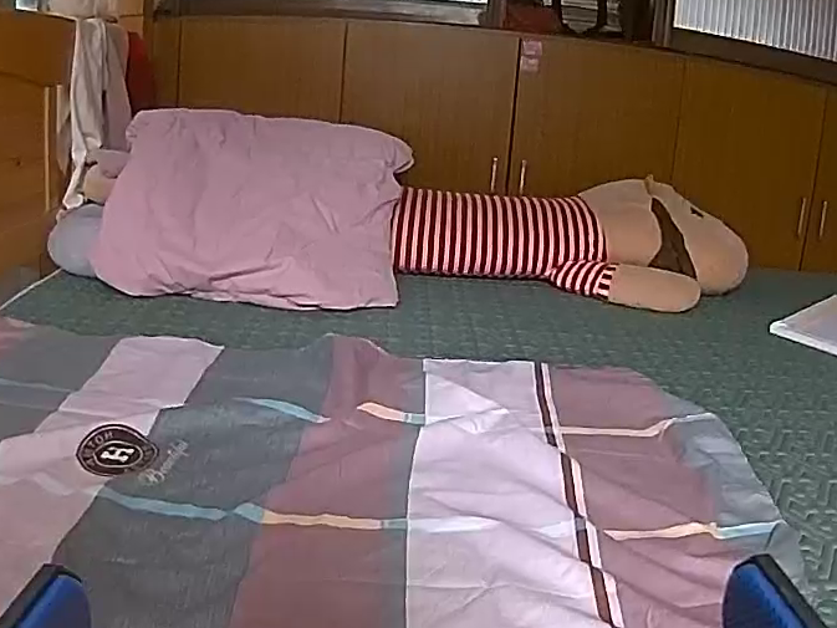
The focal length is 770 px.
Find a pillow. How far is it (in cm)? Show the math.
Pixel: (224, 203)
Edges: (109, 195), (389, 225)
Size in pixels = √((389 - 109)² + (225 - 195)²) = 282 px
Real size ≈ 47.2 cm
Distance from the camera = focal length · real size / size in pixels = 770 · 47.2 / 282 = 128.9 cm
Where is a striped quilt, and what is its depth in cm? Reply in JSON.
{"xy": [356, 573], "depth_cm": 56.1}
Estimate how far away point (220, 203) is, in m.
1.205
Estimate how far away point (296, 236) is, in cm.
118.8
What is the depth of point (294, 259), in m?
1.160
